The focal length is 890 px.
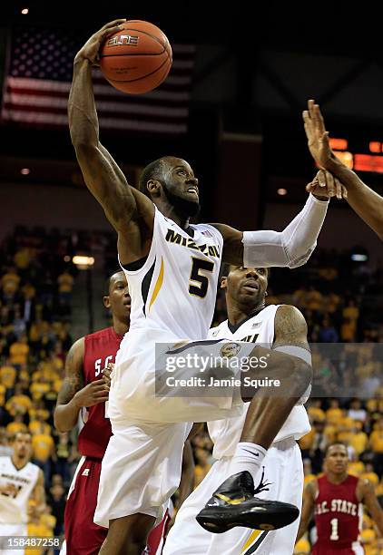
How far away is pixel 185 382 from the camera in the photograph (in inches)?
157

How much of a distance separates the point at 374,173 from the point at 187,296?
14.4 metres

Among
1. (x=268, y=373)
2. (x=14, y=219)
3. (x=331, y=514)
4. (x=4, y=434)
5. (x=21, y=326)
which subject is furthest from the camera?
(x=14, y=219)

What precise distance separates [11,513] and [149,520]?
446cm

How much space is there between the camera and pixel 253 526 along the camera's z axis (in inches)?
148

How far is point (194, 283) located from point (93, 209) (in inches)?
677

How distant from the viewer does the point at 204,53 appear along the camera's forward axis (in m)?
18.2

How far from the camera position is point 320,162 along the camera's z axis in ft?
15.7

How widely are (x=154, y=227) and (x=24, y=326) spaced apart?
38.8 ft

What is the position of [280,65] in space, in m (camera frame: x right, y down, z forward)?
(1.86, -4.41, 18.45)

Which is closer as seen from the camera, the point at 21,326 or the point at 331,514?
the point at 331,514

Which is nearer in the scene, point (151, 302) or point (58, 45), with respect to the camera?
point (151, 302)

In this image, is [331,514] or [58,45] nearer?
[331,514]

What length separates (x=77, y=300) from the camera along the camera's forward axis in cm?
1798

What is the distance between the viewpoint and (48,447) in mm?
11852

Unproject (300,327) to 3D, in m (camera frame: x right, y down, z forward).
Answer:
(0.64, 0.29, 5.16)

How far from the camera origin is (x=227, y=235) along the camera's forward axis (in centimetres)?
508

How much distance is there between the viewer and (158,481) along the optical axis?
4.39 meters

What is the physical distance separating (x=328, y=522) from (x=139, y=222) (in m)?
5.07

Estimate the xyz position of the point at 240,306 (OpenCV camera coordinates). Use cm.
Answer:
(32, 19, 583)

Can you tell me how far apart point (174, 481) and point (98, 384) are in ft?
3.64

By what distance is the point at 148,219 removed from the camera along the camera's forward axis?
444 cm

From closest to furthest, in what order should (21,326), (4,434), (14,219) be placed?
(4,434)
(21,326)
(14,219)
